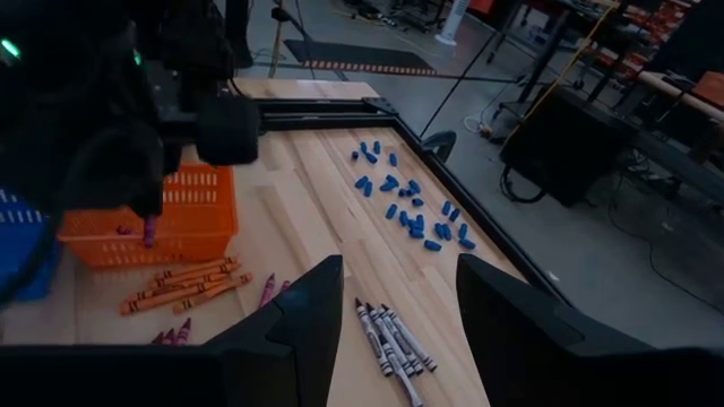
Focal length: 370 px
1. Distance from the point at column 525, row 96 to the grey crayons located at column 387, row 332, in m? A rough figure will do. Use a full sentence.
The actual distance between the grey crayons located at column 387, row 332 and the point at column 525, row 96 is close to 3.3 m.
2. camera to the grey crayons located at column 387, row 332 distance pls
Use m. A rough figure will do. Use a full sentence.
The grey crayons located at column 387, row 332 appear at a camera distance of 0.4 m.
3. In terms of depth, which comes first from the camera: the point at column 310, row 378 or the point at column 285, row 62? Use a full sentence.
Weighing the point at column 310, row 378 against the point at column 285, row 62 for camera distance, the nearer is the point at column 310, row 378.
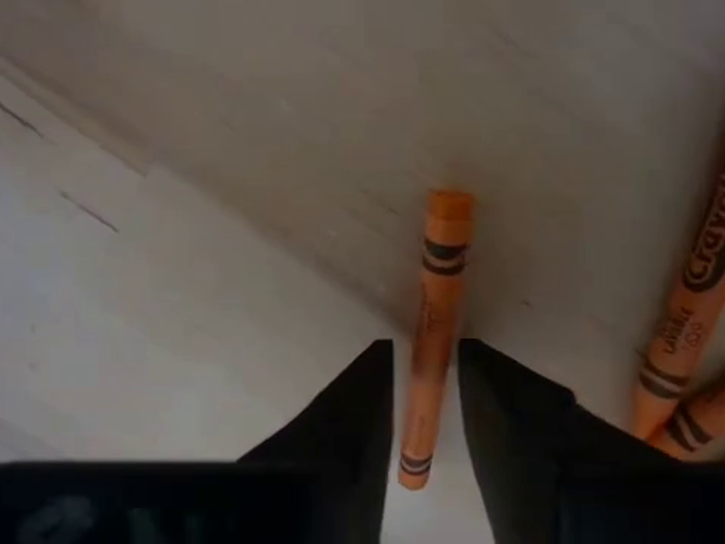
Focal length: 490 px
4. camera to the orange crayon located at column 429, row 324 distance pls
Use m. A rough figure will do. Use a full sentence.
The orange crayon located at column 429, row 324 appears at a camera distance of 0.1 m.
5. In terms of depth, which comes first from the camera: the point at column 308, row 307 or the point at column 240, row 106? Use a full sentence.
Weighing the point at column 308, row 307 against the point at column 240, row 106 for camera distance, the nearer is the point at column 240, row 106.
